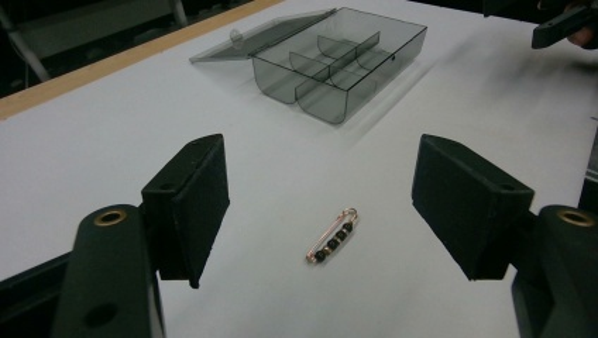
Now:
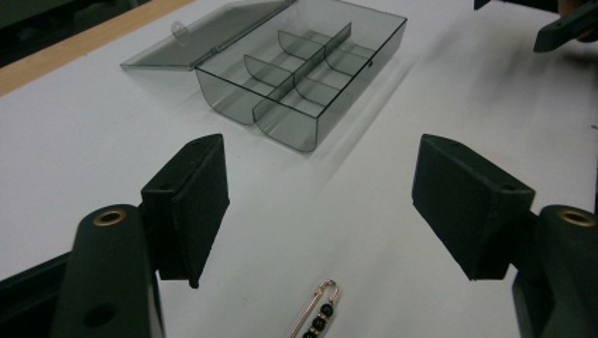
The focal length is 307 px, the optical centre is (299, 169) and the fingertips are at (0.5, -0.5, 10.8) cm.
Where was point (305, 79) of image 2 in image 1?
[340, 71]
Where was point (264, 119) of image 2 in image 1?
[304, 98]
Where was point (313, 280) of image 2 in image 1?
[337, 209]
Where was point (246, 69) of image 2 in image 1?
[290, 65]
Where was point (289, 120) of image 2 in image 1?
[325, 99]
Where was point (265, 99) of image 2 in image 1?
[307, 78]
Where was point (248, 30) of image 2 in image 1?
[295, 32]
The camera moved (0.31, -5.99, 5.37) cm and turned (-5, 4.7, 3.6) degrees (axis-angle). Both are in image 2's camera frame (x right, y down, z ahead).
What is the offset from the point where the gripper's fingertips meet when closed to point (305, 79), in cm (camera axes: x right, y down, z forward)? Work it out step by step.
Same point in image 1: (340, 71)
Lens distortion: small
With the camera's turn undone = (340, 71) rotated by (5, -4.7, -3.6) degrees = (308, 40)
Shift in y = 40 - 79 = -39 px
Pixels from centre = 40 - 169 = -129 px
Depth = (focal length * move down - pixels from centre * move ahead) / shift = (307 * (-5.99) - (-129) * 5.37) / (-39) = (-1838.93 - (-692.73)) / (-39) = -1146.2 / (-39) = 29.4 cm
Right of the camera = (x - centre x) * depth / focal length = (305 - 299) * 29.4 / 307 = 0.6 cm
Down from the camera = (y - centre y) * depth / focal length = (79 - 169) * 29.4 / 307 = -8.6 cm
Offset = (right, down, depth) - fingertips = (0.6, -8.6, 29.4) - (0.5, -0.5, 10.8) = (0.1, -8.1, 18.6) cm
If I closed now, would that point be between the fingertips? no
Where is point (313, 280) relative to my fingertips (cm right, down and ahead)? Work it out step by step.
Same point in image 1: (337, 209)
Lens distortion: small
With the camera's turn undone = (337, 209) rotated by (5, -4.7, -3.6) degrees = (313, 180)
Shift in y = 180 - 280 = -100 px
Pixels from centre = 180 - 169 = 11 px
Depth = (focal length * move down - pixels from centre * move ahead) / shift = (307 * (-5.99) - 11 * 5.37) / (-100) = (-1838.93 - 59.07) / (-100) = -1898 / (-100) = 19.0 cm
Right of the camera = (x - centre x) * depth / focal length = (313 - 299) * 19.0 / 307 = 0.9 cm
Down from the camera = (y - centre y) * depth / focal length = (280 - 169) * 19.0 / 307 = 6.9 cm
Offset = (right, down, depth) - fingertips = (0.9, 6.9, 19.0) - (0.5, -0.5, 10.8) = (0.4, 7.4, 8.2) cm
If I closed now, would that point be between the fingertips? no
